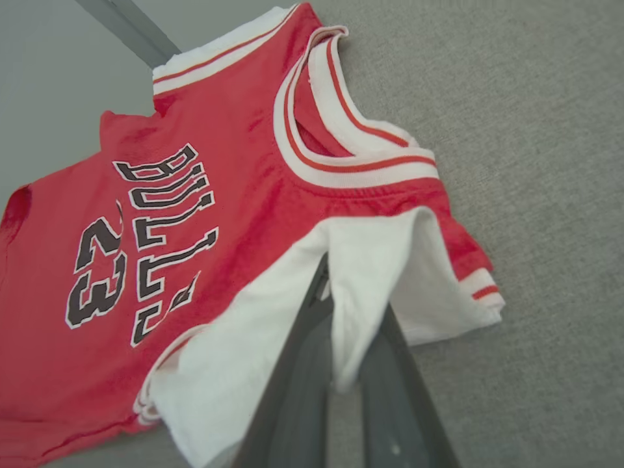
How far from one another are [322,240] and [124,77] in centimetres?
74.7

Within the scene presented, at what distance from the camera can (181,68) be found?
0.989 feet

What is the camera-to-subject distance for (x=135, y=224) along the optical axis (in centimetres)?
24.1

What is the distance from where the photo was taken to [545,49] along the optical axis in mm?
158

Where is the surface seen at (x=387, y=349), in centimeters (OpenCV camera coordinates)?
(1.6, 2.5, 6.7)

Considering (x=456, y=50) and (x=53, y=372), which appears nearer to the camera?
(x=456, y=50)

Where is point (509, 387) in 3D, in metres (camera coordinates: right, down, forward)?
(0.075, 0.059, 0.116)

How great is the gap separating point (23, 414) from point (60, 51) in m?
0.650

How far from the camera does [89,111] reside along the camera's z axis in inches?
27.92

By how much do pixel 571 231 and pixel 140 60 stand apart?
759 mm

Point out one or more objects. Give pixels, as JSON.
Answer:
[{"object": "sleeve", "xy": [372, 259]}]

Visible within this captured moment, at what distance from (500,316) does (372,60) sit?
0.179m

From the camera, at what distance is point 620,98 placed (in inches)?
5.20

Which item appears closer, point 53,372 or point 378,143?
point 378,143

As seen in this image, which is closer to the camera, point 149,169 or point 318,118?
point 318,118

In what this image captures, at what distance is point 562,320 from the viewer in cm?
11.5

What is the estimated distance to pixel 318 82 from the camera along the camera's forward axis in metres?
0.210

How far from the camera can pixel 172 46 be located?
2.043 feet
